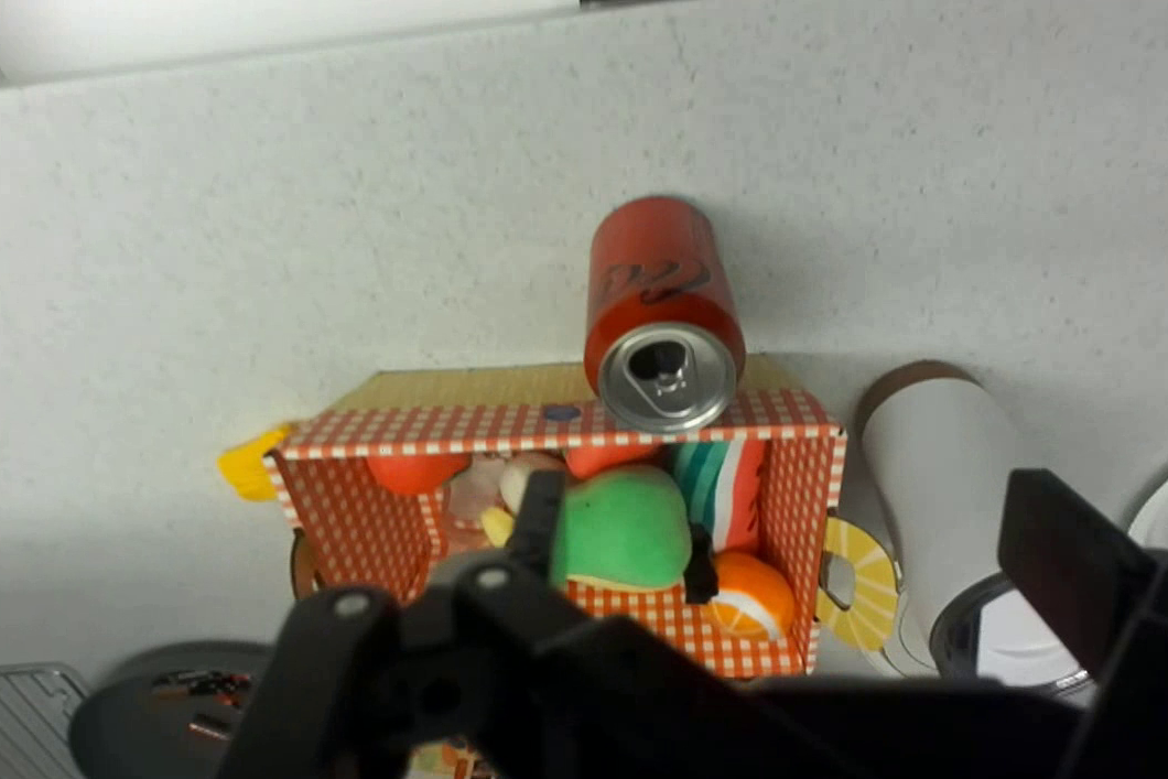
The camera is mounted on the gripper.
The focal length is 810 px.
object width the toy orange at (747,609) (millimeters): 42
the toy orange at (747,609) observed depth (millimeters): 439
